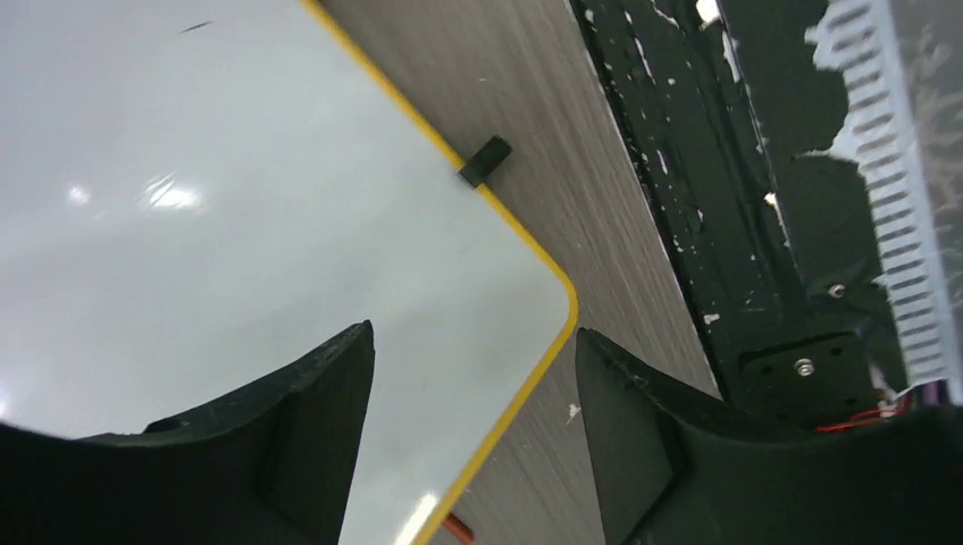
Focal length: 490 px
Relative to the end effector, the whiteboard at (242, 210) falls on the left.
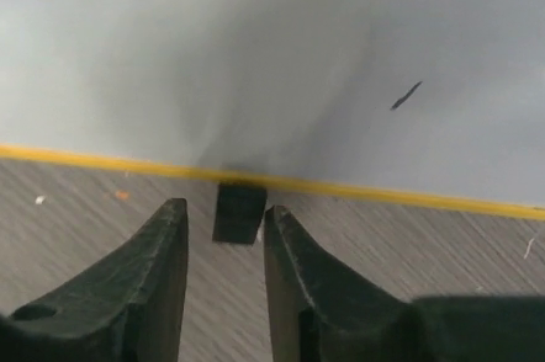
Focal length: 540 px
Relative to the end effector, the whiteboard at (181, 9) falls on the left.
